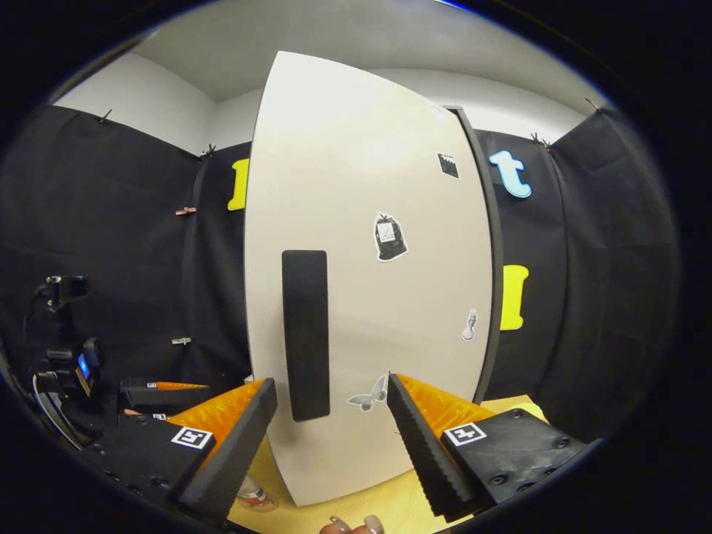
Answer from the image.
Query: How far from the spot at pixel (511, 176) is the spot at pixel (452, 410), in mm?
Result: 1114
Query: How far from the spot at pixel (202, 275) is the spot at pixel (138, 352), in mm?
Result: 542
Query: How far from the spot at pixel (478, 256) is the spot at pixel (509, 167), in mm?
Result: 883
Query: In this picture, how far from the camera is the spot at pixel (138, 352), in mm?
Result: 653
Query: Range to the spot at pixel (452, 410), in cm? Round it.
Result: 9
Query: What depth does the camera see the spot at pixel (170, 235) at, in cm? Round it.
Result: 82
